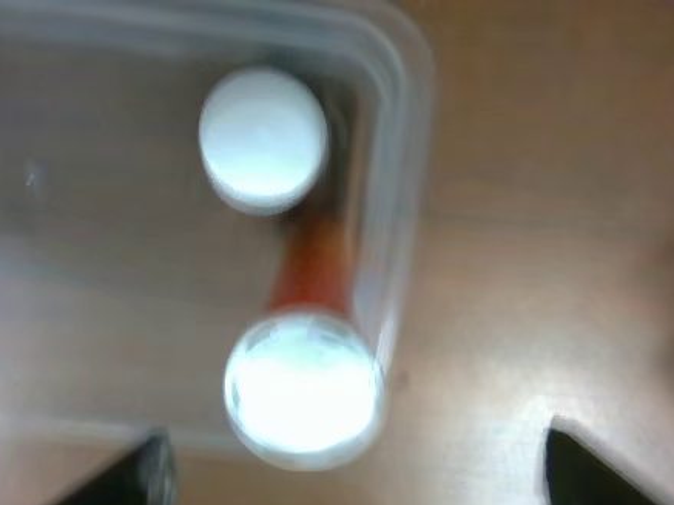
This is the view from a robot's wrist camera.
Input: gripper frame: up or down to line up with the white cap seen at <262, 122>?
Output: up
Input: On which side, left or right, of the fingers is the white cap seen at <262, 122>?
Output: left
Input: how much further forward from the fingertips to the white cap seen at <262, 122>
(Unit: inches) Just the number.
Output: 2.3
